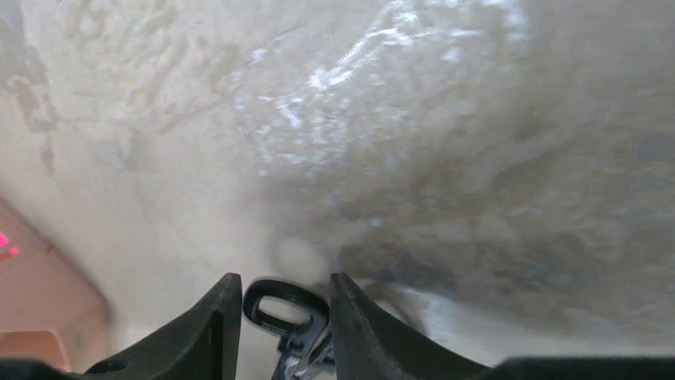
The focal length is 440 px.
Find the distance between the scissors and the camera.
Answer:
7.3 inches.
